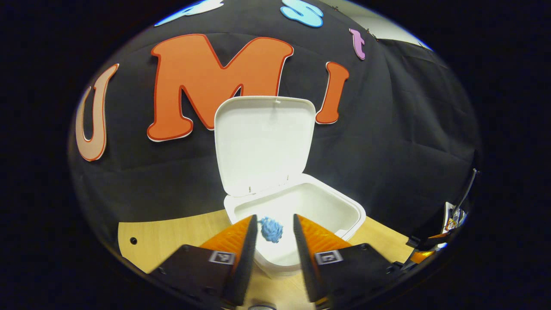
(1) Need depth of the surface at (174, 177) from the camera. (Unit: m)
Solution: It's about 0.312 m away.
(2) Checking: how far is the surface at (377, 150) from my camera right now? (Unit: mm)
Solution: I'd estimate 565 mm.
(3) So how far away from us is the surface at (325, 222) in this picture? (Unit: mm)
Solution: Maybe 282 mm.
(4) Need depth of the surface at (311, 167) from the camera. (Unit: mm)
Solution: Looks like 584 mm.
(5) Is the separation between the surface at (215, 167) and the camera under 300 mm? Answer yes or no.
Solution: No.
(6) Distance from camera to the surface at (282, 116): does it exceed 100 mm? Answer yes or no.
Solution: Yes.
